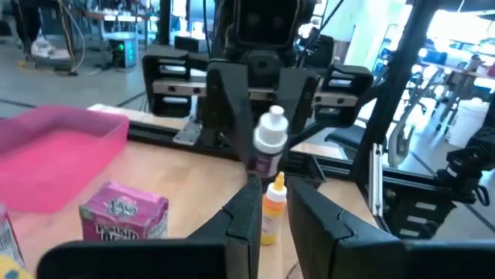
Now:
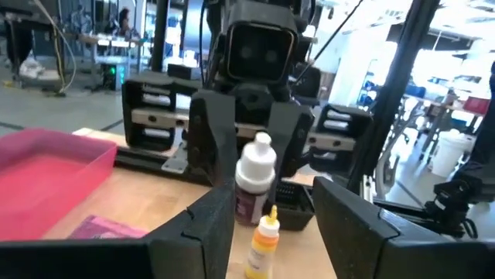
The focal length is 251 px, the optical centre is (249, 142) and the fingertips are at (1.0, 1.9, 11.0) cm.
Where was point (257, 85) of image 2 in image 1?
[266, 51]
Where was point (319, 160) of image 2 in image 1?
[325, 115]
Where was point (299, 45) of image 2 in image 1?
[305, 8]
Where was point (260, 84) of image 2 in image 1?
[268, 50]
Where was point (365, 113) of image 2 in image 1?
[368, 72]
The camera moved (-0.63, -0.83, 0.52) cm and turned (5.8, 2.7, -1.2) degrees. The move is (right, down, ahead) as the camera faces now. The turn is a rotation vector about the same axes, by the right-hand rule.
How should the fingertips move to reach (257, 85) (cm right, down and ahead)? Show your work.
In image 1: (266, 51)
Lens distortion: small
With the camera's turn undone = (266, 51) rotated by (-5.8, -2.7, 1.2) degrees = (255, 79)
Disparity in y = 79 − 85 = -6 px, too small to triangulate
Depth ≈ 19.8 cm
Right of the camera = (x − centre x) × depth / focal length = (257 − 249) × 19.8 / 251 = 0.6 cm
Down from the camera = (y − centre y) × depth / focal length = (85 − 142) × 19.8 / 251 = -4.5 cm
Offset = (right, down, depth) − fingertips = (0.6, -4.5, 19.8) − (1.0, 1.9, 11.0) = (-0.4, -6.4, 8.8) cm
Between the fingers? no
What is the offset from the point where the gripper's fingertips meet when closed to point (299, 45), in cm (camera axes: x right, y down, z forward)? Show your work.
In image 1: (305, 8)
Lens distortion: small
With the camera's turn undone = (305, 8) rotated by (-5.8, -2.7, 1.2) degrees = (293, 41)
Disparity in x = 293 − 299 = -6 px, too small to triangulate
Depth ≈ 19.2 cm
Right of the camera = (x − centre x) × depth / focal length = (299 − 249) × 19.2 / 251 = 3.8 cm
Down from the camera = (y − centre y) × depth / focal length = (45 − 142) × 19.2 / 251 = -7.4 cm
Offset = (right, down, depth) − fingertips = (3.8, -7.4, 19.2) − (1.0, 1.9, 11.0) = (2.8, -9.3, 8.2) cm
Between the fingers? no
